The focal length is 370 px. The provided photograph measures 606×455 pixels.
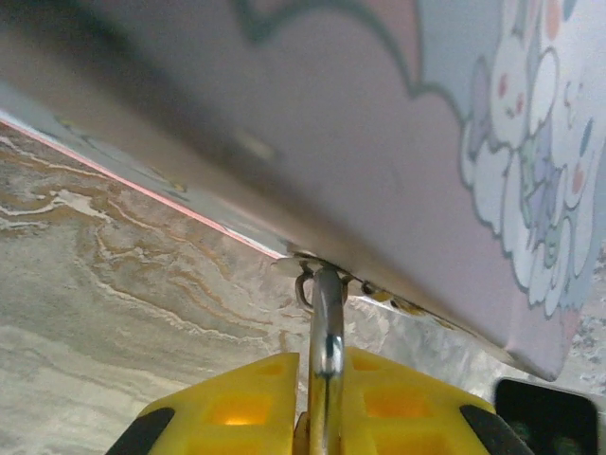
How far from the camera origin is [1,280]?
2.78 inches

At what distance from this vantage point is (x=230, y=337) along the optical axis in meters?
0.114

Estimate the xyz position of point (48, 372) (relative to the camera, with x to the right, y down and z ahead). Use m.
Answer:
(-0.056, 0.031, 0.080)

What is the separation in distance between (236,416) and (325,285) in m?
0.027

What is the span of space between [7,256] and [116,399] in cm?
4.4

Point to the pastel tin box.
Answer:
[397,142]

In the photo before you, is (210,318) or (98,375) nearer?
(98,375)

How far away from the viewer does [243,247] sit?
0.364 ft

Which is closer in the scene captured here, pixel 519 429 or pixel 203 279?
pixel 203 279

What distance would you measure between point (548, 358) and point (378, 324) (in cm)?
8.1

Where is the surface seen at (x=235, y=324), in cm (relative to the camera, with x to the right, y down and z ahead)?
(-2.2, 3.0, 11.4)

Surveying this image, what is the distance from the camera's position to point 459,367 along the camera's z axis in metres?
0.275

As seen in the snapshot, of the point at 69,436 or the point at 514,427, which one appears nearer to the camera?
the point at 69,436

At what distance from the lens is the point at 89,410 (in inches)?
3.44

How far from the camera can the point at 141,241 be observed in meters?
0.089

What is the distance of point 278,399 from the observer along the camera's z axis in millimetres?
67

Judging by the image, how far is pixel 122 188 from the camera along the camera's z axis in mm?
83
